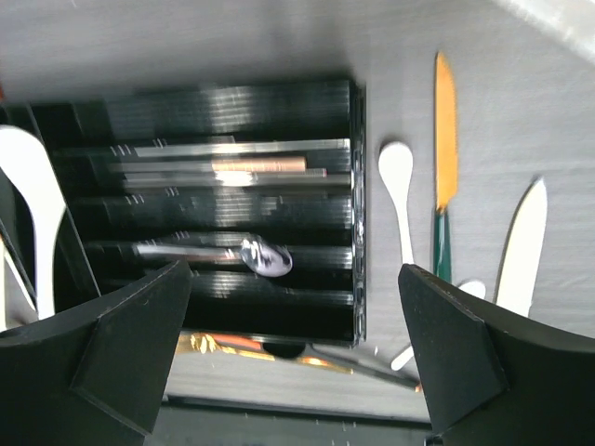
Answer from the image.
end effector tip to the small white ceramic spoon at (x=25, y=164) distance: 11.2 inches
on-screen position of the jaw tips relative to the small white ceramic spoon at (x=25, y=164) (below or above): below
